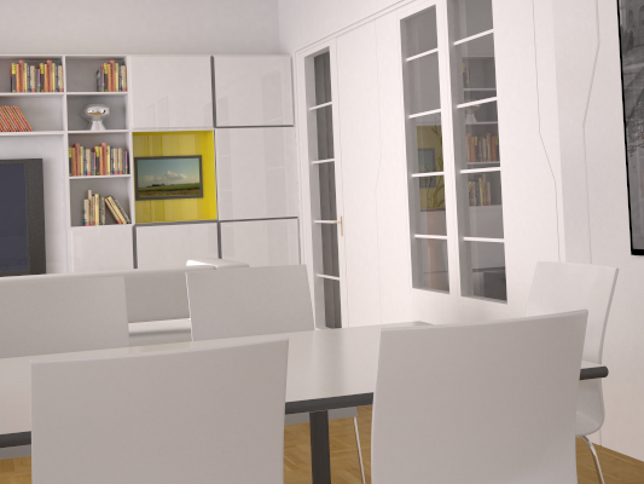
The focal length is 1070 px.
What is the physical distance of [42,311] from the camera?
390 cm

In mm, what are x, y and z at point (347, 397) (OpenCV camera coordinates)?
(60, 362, 2558)

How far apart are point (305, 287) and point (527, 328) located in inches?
80.7

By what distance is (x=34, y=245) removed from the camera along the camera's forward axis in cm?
924

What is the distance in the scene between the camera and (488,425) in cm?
225

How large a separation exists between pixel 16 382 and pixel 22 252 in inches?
255

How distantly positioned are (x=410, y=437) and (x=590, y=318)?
129 centimetres

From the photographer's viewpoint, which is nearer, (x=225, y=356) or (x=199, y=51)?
(x=225, y=356)

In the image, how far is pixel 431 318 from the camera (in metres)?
7.06

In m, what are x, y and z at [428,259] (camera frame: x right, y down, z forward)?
(0.71, 0.11, 7.17)

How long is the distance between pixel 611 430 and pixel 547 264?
1.53 metres

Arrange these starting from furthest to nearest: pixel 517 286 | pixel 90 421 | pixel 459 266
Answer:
pixel 459 266
pixel 517 286
pixel 90 421

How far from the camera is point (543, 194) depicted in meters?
5.59

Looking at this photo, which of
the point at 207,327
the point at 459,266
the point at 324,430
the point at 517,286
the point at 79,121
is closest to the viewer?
the point at 324,430

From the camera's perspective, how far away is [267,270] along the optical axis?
13.8ft

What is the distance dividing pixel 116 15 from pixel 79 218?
1.85 metres

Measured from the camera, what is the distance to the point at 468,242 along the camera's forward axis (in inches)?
259

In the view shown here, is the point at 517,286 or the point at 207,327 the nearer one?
the point at 207,327

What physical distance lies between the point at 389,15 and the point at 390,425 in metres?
5.59

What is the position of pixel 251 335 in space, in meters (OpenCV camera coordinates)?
(-0.26, 0.35, 4.10)

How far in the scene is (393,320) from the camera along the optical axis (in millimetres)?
7710

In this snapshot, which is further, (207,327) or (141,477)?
(207,327)

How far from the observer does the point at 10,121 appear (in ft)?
29.5
